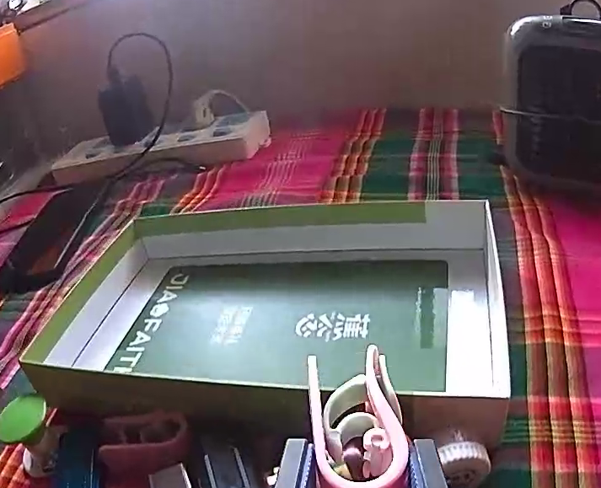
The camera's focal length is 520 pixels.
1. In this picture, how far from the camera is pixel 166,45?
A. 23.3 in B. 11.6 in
A
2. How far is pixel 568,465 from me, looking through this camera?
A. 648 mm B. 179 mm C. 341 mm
B
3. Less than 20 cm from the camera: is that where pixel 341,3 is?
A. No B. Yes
A
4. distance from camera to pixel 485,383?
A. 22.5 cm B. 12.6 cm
A
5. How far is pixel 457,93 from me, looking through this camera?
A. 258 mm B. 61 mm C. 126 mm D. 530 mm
D
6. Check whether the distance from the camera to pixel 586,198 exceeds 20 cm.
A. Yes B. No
A
